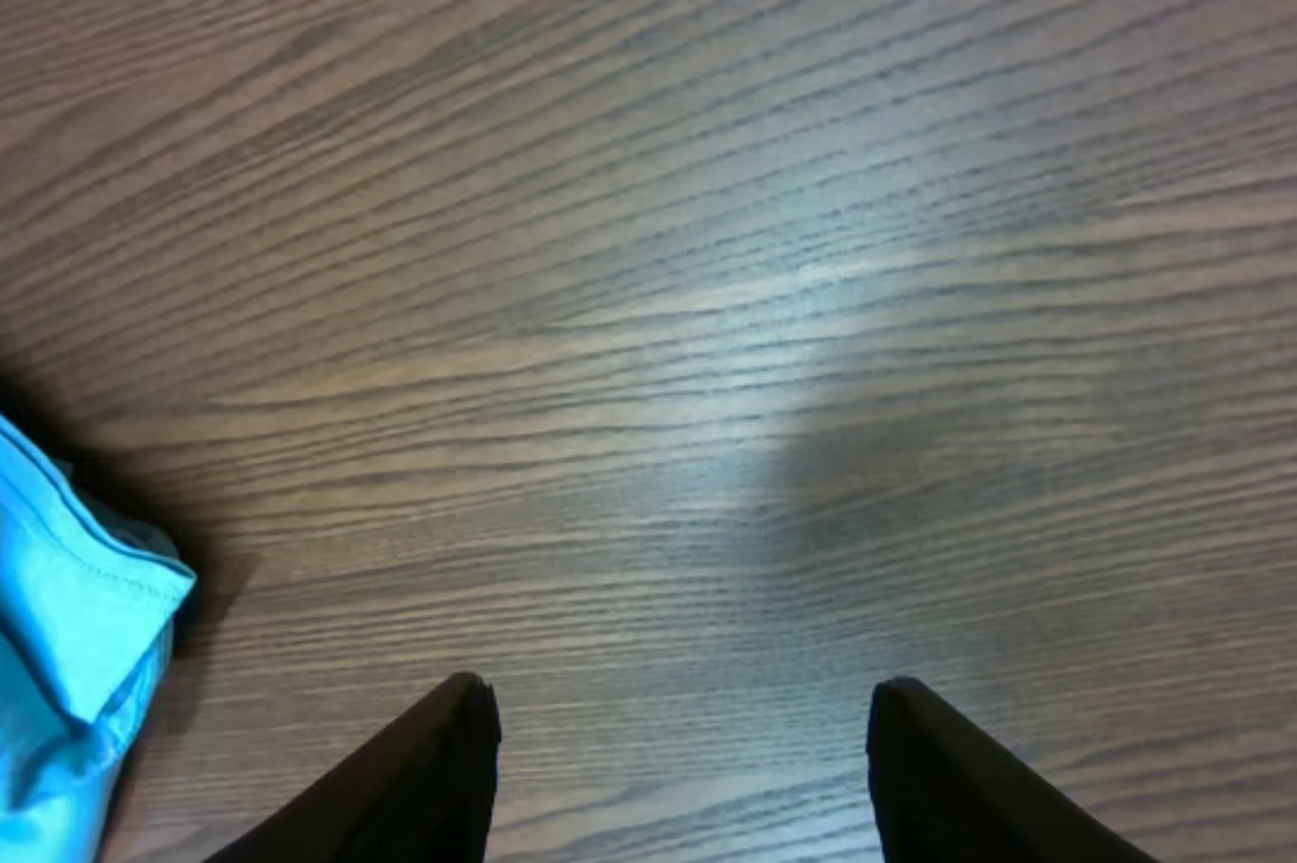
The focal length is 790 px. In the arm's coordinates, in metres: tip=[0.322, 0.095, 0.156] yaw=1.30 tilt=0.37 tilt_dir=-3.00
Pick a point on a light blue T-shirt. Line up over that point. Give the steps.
Light blue T-shirt: at (47, 601)
Spot straight below the gripper: (759, 492)
Offset right in the picture ≈ -0.253 m
Offset up in the picture ≈ -0.045 m
Picture right, in the arm's axes = (cos(yaw), sin(yaw)) = (cos(1.30), sin(1.30)) = (0.267, 0.964)
Picture up, in the arm's axes = (-sin(yaw), cos(yaw)) = (-0.964, 0.267)
Move = offset right × picture right + offset up × picture up = -0.253 × (0.267, 0.964) + (-0.045) × (-0.964, 0.267) = (-0.024, -0.256) m
Goal = tip + move = (0.322, 0.095) + (-0.024, -0.256) = (0.298, -0.161) m
Length of the move = √((-0.024)² + (-0.256)²) = 0.257 m
Lined up before the move (within 0.02 m)? 0.257 ≥ 0.02, so no
